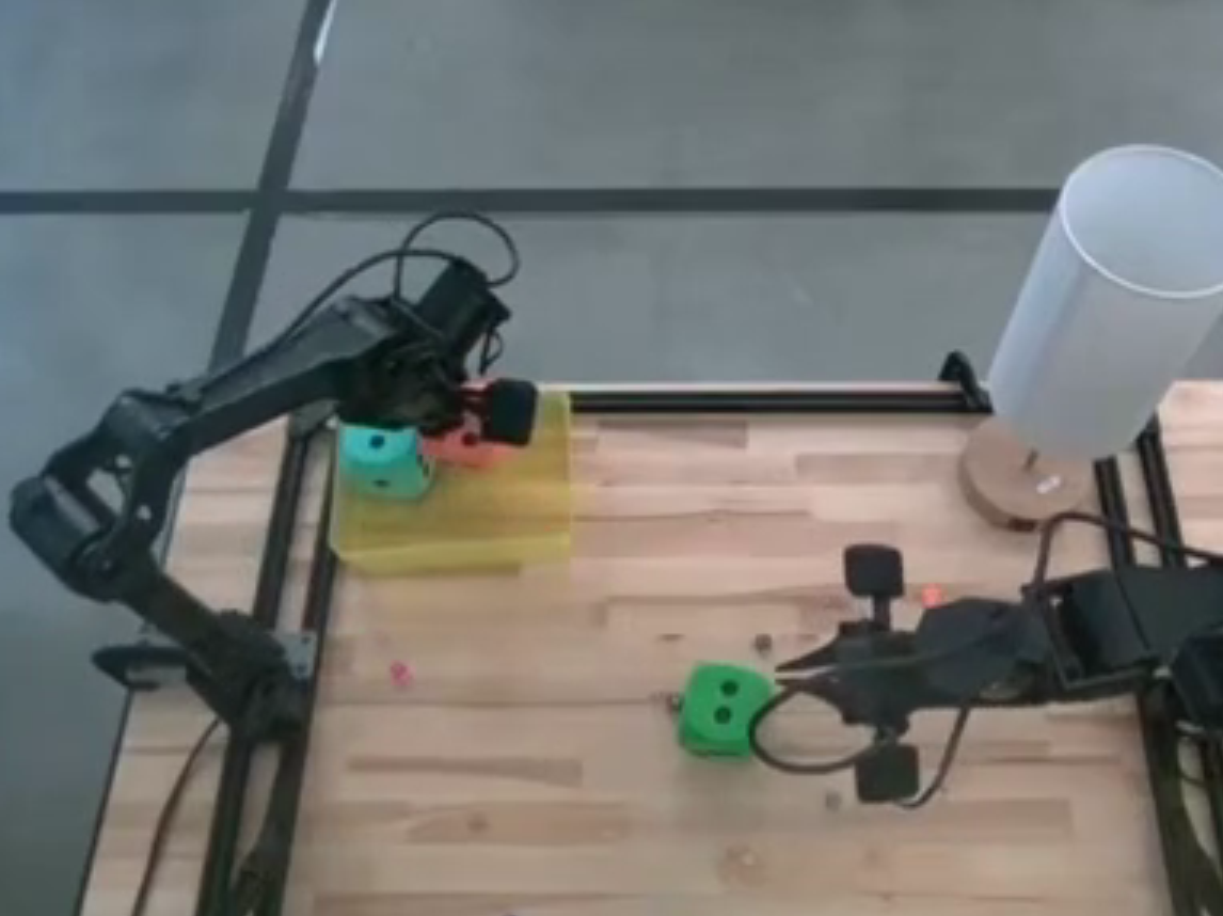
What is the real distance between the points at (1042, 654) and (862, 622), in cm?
13.8
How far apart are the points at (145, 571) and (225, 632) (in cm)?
15.3
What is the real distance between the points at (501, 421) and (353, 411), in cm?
14.1
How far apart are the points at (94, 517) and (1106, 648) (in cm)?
67.7
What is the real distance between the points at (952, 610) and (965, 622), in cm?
1.2
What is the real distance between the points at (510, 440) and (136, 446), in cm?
35.5
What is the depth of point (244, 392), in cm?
73.0
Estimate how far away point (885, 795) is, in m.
0.722
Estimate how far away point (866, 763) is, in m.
0.728
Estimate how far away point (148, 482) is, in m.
0.690
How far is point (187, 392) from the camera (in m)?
0.717
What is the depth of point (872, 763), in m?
0.725
